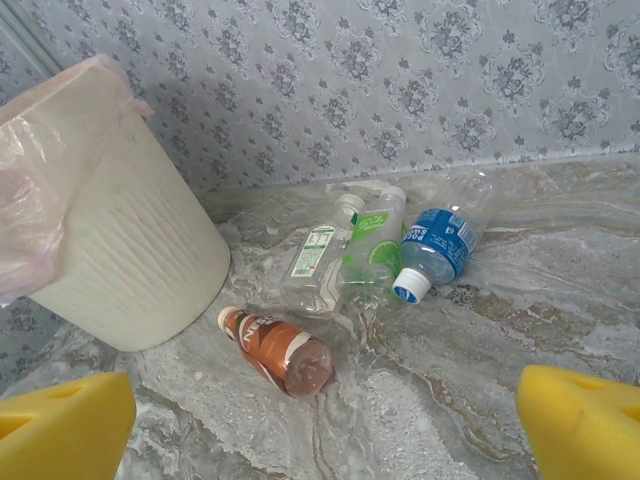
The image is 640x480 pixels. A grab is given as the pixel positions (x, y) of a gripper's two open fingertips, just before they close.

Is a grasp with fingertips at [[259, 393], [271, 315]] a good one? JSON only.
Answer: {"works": true}

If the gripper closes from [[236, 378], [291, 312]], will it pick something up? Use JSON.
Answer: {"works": true}

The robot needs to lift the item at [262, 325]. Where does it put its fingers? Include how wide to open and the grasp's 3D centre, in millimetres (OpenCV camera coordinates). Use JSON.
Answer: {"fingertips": [[247, 381], [284, 318]], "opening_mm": 73, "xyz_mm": [-55, 109, 394]}

